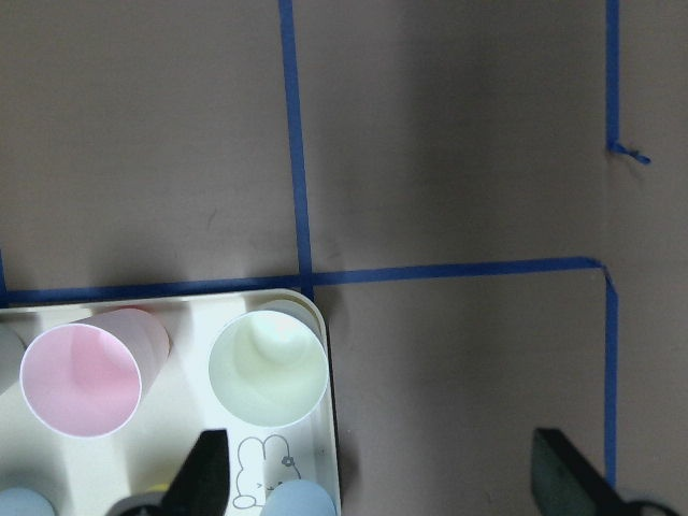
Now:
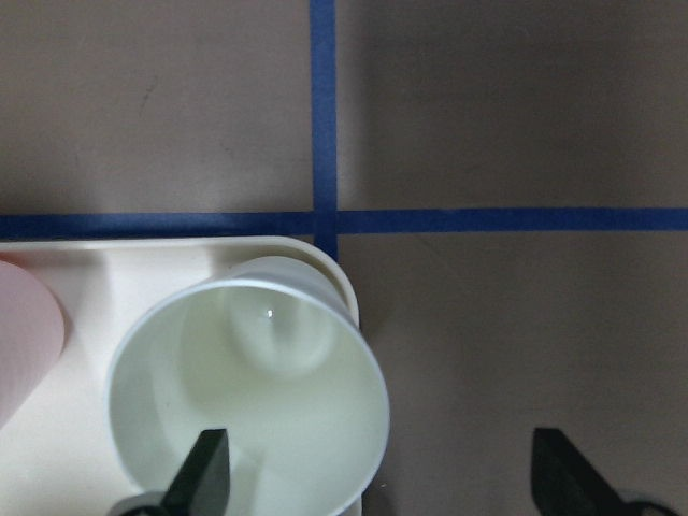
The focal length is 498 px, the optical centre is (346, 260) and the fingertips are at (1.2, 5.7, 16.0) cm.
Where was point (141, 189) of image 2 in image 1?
[208, 267]
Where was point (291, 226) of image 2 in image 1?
[288, 283]
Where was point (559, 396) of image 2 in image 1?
[445, 371]
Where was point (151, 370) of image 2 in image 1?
[221, 357]
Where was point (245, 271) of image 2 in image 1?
[264, 308]
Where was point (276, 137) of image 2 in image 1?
[278, 236]
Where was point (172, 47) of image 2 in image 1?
[223, 194]
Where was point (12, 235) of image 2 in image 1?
[142, 295]
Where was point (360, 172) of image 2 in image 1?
[323, 252]
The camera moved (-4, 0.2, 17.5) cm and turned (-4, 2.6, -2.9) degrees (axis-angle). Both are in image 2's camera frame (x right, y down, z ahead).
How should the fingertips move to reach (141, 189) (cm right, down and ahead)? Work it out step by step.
Same point in image 1: (208, 267)
Lens distortion: small
Corrected for the turn = (208, 267) rotated by (4, -2.6, 2.9) degrees = (184, 224)
Disparity in x = 184 - 141 = 43 px
Pixels from centre = 184 - 346 = -162 px
Depth = (focal length * move right - pixels from centre * move ahead) / disparity = (498 * (-4) - (-162) * 17.5) / 43 = (-1992 - (-2835)) / 43 = 843 / 43 = 19.6 cm
Right of the camera = (x - centre x) * depth / focal length = (141 - 346) * 19.6 / 498 = -8.1 cm
Down from the camera = (y - centre y) * depth / focal length = (189 - 260) * 19.6 / 498 = -2.8 cm
Offset = (right, down, depth) - fingertips = (-8.1, -2.8, 19.6) - (1.2, 5.7, 16.0) = (-9.3, -8.5, 3.6) cm
If I closed now, would that point be between the fingertips? no
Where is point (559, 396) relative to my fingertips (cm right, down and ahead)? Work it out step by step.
Same point in image 1: (445, 371)
Lens distortion: small
Corrected for the turn = (445, 371) rotated by (4, -2.6, 2.9) degrees = (416, 338)
Disparity in x = 416 - 559 = -143 px
Pixels from centre = 416 - 346 = 70 px
Depth = (focal length * move right - pixels from centre * move ahead) / disparity = (498 * (-4) - 70 * 17.5) / (-143) = (-1992 - 1225) / (-143) = -3217 / (-143) = 22.5 cm
Right of the camera = (x - centre x) * depth / focal length = (559 - 346) * 22.5 / 498 = 9.6 cm
Down from the camera = (y - centre y) * depth / focal length = (396 - 260) * 22.5 / 498 = 6.1 cm
Offset = (right, down, depth) - fingertips = (9.6, 6.1, 22.5) - (1.2, 5.7, 16.0) = (8.4, 0.4, 6.5) cm
If I closed now, would that point be between the fingertips? no
